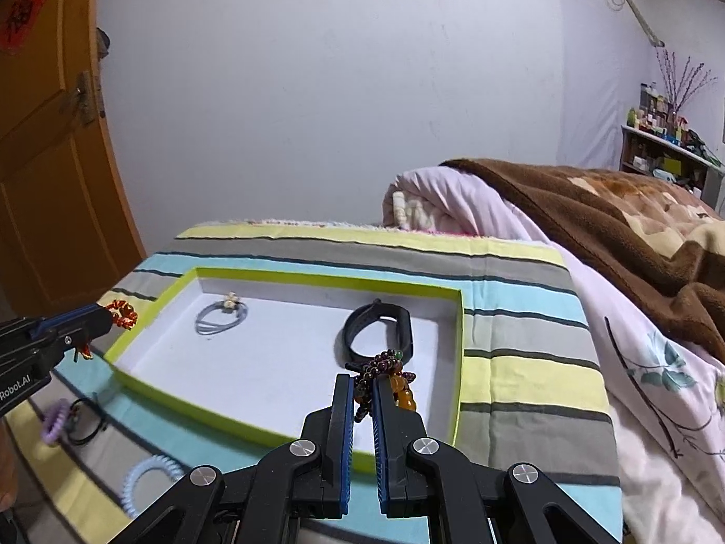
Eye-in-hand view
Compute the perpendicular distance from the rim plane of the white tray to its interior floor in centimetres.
2.9
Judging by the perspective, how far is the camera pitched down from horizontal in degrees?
33
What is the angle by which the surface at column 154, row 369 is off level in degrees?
2
